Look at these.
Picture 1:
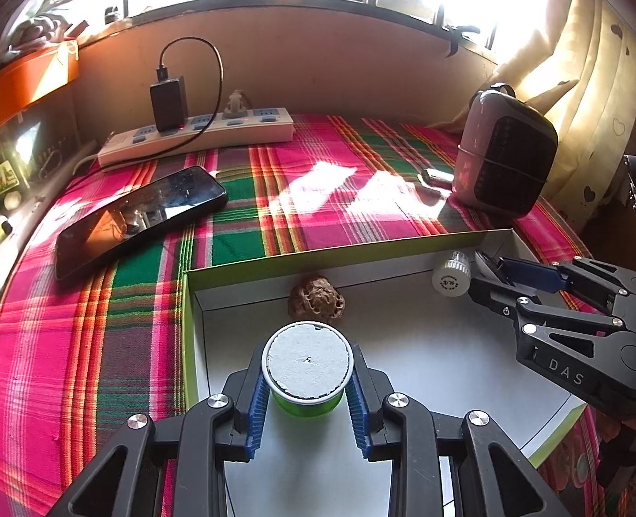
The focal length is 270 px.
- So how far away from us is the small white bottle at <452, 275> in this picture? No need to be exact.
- 0.16 metres
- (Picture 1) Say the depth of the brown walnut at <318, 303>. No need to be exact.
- 0.13 metres
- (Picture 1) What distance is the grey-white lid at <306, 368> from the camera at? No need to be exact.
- 0.09 metres
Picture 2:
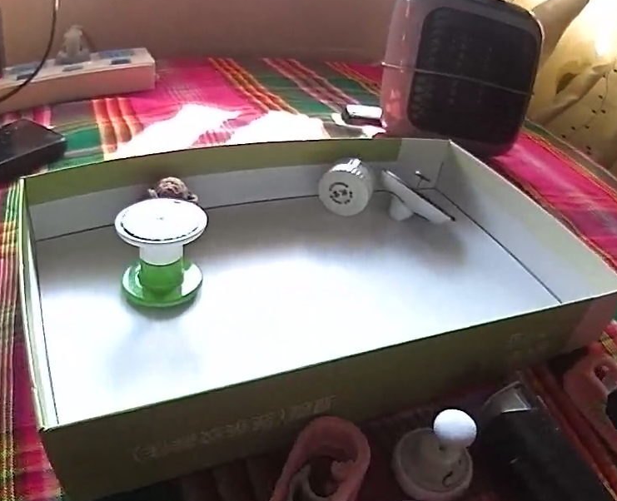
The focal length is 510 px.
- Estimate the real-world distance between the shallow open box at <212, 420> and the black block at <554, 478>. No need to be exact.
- 0.10 metres
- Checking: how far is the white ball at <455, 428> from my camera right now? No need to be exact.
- 0.13 metres
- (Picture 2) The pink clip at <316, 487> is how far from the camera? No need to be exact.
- 0.13 metres
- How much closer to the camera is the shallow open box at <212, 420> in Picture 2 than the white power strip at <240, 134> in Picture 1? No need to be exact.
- 0.16 metres
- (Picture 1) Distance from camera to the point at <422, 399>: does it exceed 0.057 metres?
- yes
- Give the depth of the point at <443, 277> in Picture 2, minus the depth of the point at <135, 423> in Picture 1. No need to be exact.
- 0.19 metres
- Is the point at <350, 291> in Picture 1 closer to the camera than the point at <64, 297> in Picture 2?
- yes
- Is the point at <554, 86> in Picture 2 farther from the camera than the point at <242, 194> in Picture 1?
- yes
